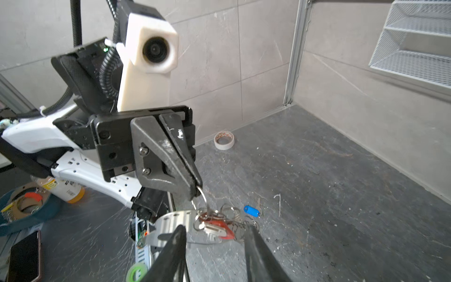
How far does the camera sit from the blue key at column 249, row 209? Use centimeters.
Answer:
around 49.3 cm
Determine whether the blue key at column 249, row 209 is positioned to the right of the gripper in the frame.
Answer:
yep
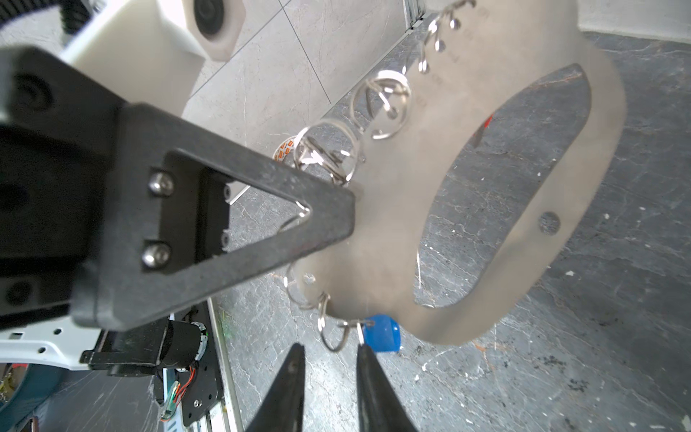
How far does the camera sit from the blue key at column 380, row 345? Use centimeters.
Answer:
around 9.0 cm
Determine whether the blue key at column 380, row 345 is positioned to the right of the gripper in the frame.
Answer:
yep
